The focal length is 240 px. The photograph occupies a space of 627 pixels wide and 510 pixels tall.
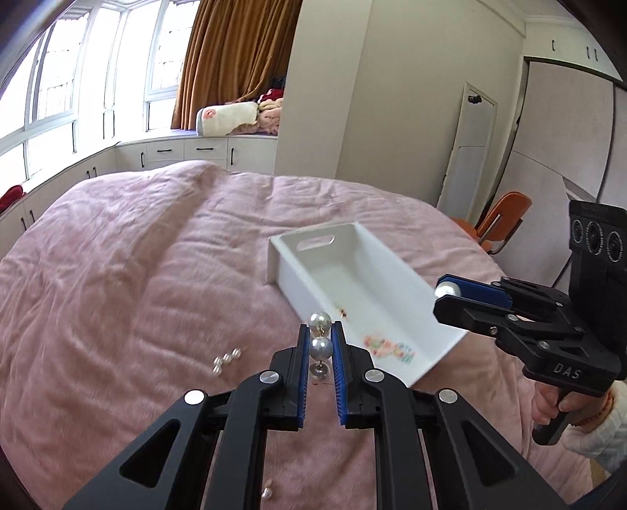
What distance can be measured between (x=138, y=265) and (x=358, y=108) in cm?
139.4

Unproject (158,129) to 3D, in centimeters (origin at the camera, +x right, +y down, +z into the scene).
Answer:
(-157.1, -141.1, 170.4)

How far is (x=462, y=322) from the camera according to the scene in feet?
0.394

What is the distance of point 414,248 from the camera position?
1.973ft

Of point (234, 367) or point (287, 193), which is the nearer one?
point (234, 367)

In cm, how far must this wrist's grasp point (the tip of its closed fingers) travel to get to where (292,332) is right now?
23.1

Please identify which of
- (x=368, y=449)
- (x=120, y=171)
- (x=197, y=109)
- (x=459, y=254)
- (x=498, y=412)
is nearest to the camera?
(x=368, y=449)

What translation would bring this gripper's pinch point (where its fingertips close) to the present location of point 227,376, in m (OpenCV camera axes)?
(-0.112, 0.100, 0.141)

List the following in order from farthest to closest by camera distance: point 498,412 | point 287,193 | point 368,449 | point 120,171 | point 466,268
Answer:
point 120,171, point 287,193, point 466,268, point 498,412, point 368,449

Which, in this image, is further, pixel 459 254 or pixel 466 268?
pixel 459 254

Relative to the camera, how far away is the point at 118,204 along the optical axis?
1.753ft

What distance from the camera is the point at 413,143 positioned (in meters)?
1.353

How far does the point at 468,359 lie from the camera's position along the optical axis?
1.136ft

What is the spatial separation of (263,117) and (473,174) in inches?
64.84

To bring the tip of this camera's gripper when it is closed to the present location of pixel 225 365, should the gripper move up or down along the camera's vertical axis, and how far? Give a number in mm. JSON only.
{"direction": "down", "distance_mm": 88}

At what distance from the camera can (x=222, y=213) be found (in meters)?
0.554

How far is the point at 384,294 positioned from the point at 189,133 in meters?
1.867

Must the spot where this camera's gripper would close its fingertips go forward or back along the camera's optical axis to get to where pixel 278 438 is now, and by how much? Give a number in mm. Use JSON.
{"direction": "forward", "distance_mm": 98}

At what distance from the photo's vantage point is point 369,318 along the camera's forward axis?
1.339 feet

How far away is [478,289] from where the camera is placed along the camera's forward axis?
138 millimetres

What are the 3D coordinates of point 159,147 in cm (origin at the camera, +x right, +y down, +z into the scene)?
(-120.5, -95.1, 138.4)

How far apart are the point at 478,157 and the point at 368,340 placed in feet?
6.133

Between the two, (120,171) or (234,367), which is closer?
(234,367)

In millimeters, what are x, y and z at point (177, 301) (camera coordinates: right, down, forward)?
(-212, 46, 325)

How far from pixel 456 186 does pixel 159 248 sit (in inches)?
75.17

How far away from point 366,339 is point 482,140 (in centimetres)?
191.2

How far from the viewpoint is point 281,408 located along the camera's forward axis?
0.225 ft
